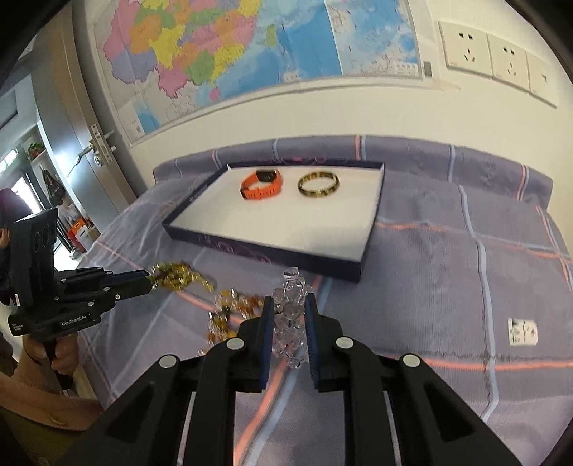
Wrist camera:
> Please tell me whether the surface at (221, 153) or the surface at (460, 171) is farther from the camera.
Looks like the surface at (221, 153).
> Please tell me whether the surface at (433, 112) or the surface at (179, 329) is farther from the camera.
Looks like the surface at (433, 112).
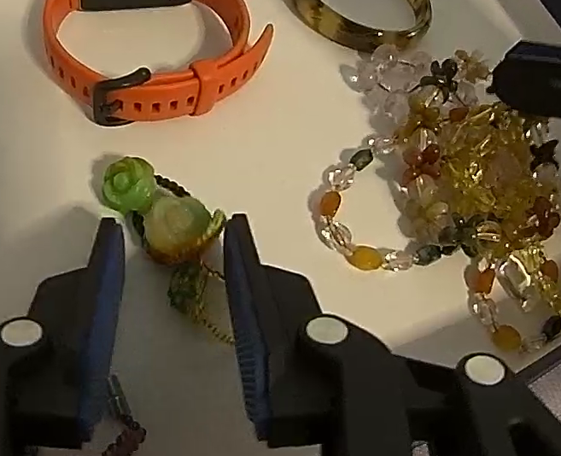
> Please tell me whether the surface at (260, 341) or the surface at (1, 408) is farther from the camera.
Looks like the surface at (260, 341).
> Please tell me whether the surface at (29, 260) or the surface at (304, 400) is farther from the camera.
Looks like the surface at (29, 260).
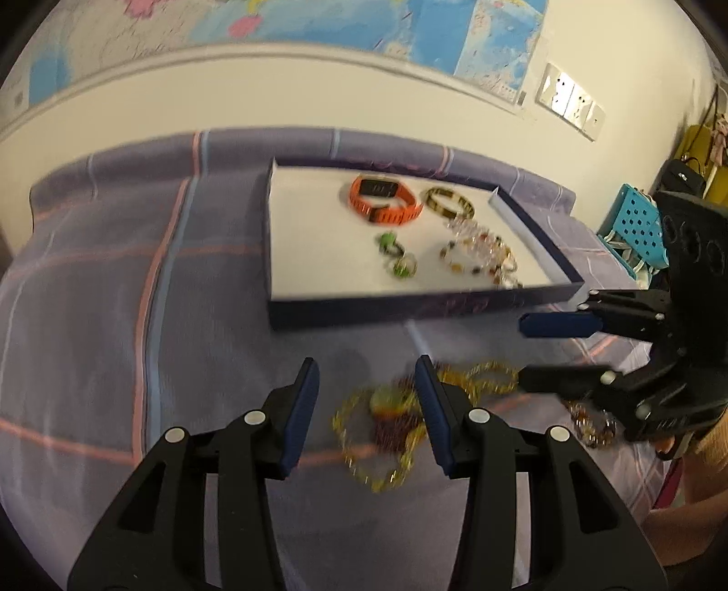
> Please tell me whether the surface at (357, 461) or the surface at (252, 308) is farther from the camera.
Looks like the surface at (252, 308).
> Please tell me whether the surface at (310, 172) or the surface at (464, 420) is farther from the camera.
Looks like the surface at (310, 172).
